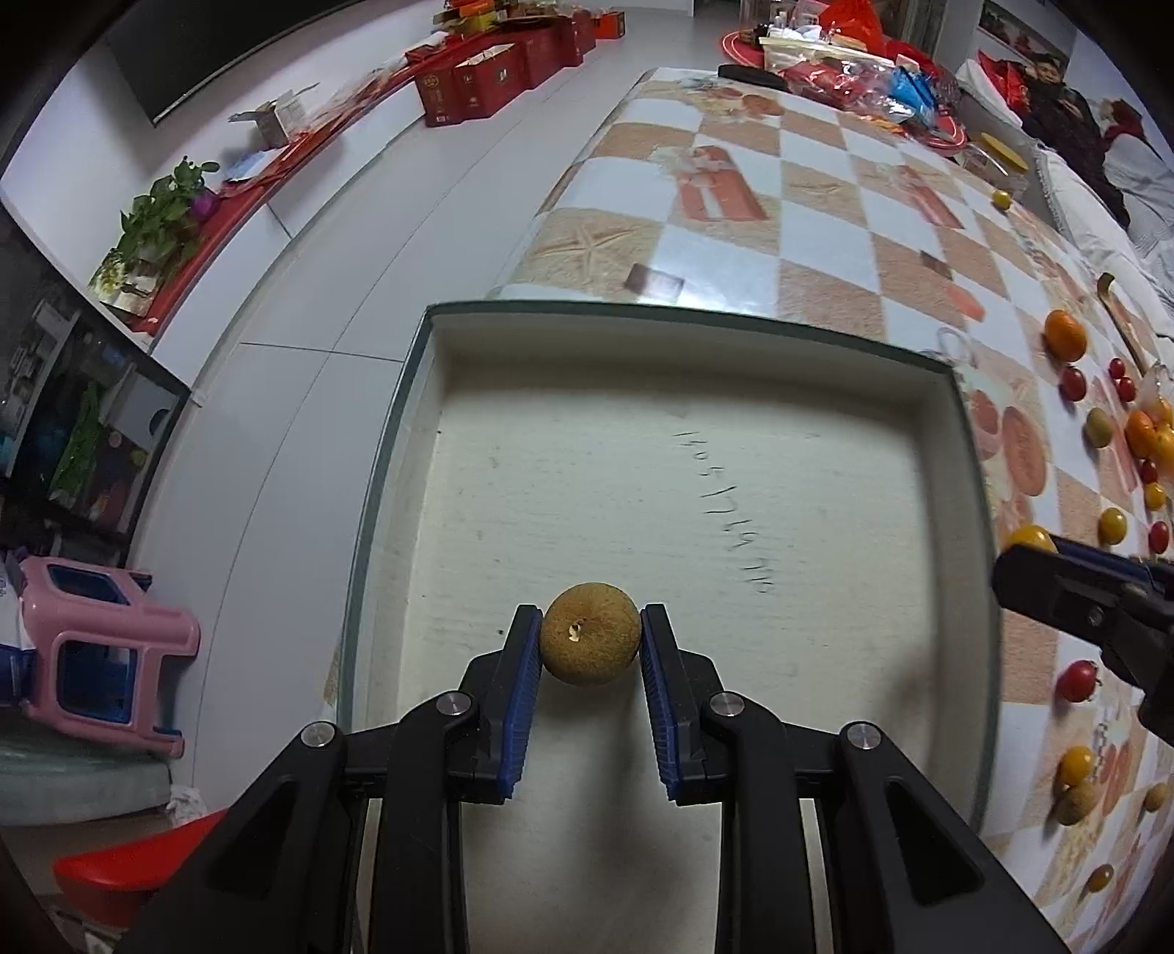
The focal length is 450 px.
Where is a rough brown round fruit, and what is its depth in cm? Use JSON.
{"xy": [588, 643], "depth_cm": 10.5}
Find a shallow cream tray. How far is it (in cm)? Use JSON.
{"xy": [660, 470], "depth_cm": 15.6}
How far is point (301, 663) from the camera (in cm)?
69.0
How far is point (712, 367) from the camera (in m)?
0.17
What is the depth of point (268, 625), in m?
0.71
